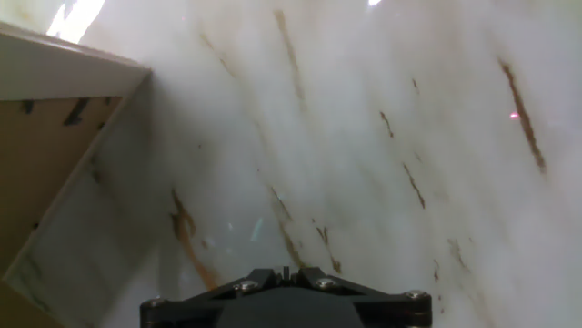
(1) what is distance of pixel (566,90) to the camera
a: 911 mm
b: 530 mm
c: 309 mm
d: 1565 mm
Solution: c: 309 mm
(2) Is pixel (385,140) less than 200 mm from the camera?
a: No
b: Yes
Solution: a: No
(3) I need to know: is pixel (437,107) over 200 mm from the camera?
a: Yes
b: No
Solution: a: Yes
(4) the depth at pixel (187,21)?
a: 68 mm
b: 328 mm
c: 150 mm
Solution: b: 328 mm
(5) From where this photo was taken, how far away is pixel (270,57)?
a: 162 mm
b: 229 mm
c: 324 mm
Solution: c: 324 mm
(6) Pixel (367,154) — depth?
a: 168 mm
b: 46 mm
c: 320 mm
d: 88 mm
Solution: c: 320 mm
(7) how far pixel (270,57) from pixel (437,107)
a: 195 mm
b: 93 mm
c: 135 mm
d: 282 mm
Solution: c: 135 mm
